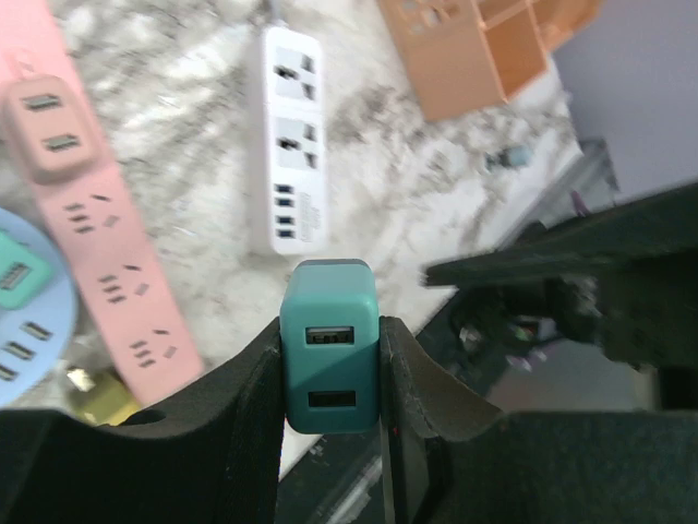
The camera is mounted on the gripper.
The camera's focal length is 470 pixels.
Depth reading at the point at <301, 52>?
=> approximately 0.339m
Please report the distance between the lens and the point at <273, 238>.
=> approximately 0.328m
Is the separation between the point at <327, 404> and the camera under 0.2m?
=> yes
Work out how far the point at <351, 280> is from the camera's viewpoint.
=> approximately 0.132m
